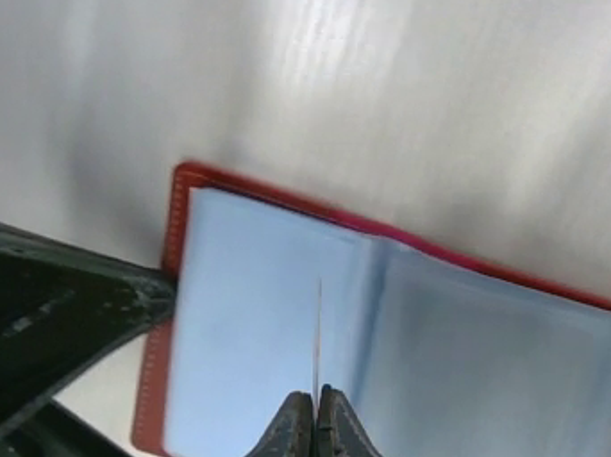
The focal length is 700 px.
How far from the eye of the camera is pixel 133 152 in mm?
238

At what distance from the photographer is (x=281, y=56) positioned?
0.203m

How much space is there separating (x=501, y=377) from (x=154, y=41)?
144 millimetres

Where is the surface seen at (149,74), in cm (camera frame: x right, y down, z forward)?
(-4.9, -4.8, 22.7)

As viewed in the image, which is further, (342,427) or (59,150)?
(59,150)

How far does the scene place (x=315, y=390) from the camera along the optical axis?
219 millimetres

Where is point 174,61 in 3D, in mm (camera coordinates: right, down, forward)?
(-40, -50, 222)

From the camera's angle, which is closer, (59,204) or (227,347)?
(227,347)

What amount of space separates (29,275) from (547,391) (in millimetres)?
147

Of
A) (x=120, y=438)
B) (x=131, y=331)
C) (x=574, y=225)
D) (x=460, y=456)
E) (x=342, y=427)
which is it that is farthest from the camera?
(x=120, y=438)

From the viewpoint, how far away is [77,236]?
25.9cm

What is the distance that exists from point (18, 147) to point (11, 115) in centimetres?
1.1

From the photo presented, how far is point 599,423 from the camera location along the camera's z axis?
177 mm

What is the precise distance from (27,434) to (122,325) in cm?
11.9

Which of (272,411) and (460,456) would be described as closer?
(460,456)

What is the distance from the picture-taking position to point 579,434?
18.1cm

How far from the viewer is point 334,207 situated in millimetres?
204

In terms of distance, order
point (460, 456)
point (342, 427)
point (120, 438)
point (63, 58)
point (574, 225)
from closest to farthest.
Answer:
point (342, 427) → point (574, 225) → point (460, 456) → point (63, 58) → point (120, 438)

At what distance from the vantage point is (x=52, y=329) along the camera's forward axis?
20.5 centimetres

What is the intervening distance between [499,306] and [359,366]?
0.156 feet

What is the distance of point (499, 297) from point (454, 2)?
0.247ft

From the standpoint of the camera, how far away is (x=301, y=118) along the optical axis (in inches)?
8.03

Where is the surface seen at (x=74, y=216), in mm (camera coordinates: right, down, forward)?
(-83, -4, 258)
